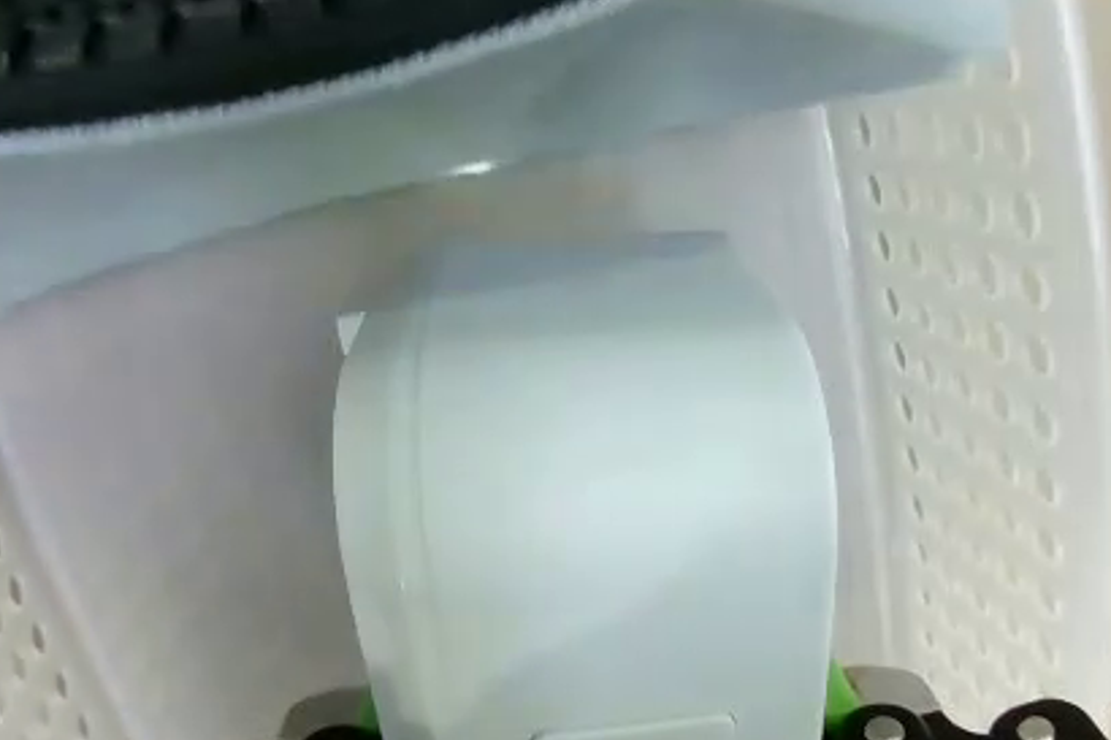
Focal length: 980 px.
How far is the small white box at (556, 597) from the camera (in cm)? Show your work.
Actual size ≈ 4.6 cm
Endpoints: (354, 605), (836, 587)
Apparent size = √((836 - 354)² + (605 - 587)²) = 482 px
Distance = focal length · actual size / apparent size = 980 · 4.6 / 482 = 9.4 cm
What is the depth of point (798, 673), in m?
0.092
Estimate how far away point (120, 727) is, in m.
0.204
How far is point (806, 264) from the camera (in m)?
0.205
